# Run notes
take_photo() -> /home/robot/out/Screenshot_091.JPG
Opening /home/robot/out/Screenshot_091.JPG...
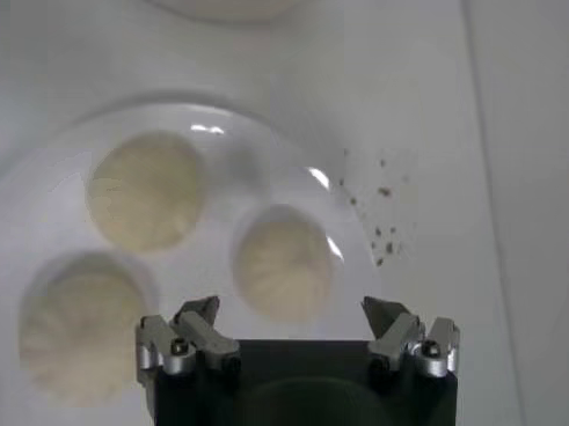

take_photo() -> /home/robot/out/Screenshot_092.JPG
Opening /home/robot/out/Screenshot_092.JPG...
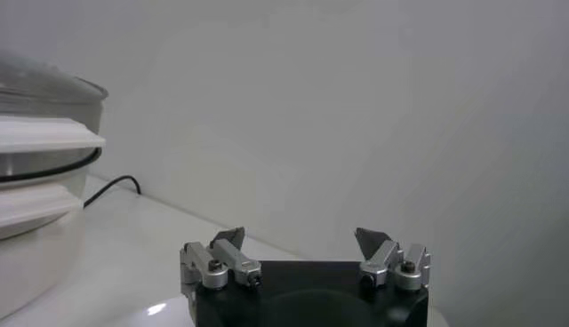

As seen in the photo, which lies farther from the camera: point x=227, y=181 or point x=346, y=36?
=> Point x=227, y=181
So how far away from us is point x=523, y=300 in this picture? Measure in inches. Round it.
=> 19 inches
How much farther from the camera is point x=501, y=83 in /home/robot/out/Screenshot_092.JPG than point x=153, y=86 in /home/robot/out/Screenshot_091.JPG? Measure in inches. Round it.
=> 6 inches
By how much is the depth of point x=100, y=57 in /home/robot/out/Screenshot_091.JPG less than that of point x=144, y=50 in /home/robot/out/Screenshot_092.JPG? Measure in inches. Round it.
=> 12 inches
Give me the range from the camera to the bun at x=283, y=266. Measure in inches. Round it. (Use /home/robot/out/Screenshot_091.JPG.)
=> 12 inches
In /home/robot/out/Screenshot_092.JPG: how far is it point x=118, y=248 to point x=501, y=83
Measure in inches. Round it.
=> 24 inches
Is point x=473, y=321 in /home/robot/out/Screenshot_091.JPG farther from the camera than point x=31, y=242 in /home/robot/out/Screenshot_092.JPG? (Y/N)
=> Y
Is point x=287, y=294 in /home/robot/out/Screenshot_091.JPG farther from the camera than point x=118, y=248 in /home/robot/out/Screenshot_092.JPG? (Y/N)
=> N
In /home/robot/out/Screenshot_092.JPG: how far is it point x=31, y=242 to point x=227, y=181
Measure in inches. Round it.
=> 13 inches
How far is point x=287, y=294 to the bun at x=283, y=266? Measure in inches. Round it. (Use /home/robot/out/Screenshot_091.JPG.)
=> 1 inch
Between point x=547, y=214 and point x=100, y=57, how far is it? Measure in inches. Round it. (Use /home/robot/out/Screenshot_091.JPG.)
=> 19 inches
